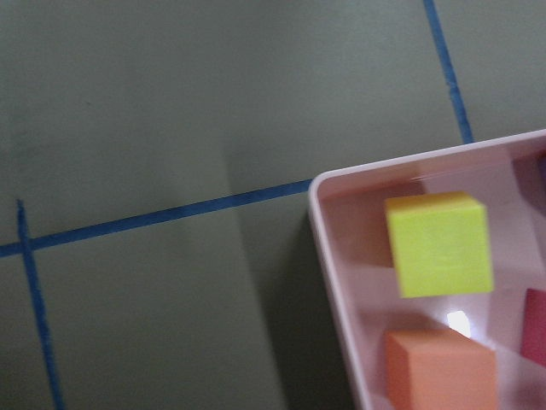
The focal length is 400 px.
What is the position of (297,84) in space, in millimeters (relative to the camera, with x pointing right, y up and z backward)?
(22, 110, -357)

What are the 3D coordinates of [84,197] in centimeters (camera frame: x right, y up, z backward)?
(-16.4, 0.8, -34.5)

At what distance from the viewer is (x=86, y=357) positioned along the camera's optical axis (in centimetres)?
33.6

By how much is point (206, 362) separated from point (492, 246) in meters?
0.271

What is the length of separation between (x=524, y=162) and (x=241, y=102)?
0.260m

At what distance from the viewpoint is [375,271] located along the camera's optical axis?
0.347 m

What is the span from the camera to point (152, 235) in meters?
0.344

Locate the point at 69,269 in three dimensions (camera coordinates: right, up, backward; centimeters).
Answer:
(-17.5, -5.3, -34.0)

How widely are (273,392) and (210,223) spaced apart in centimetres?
15.4

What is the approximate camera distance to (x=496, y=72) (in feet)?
1.196

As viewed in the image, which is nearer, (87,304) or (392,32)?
(87,304)

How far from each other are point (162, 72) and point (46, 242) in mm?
179

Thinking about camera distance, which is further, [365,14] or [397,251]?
[365,14]

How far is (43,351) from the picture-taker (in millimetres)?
334

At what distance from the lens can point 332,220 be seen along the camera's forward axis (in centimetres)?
34.9

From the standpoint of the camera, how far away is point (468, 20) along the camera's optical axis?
36.7 centimetres

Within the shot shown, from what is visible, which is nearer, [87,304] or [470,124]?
[87,304]

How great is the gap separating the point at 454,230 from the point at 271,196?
0.489 feet

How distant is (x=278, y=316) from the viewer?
34.3 centimetres

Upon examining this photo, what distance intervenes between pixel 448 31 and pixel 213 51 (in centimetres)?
21.7

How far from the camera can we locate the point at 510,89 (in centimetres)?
36.4
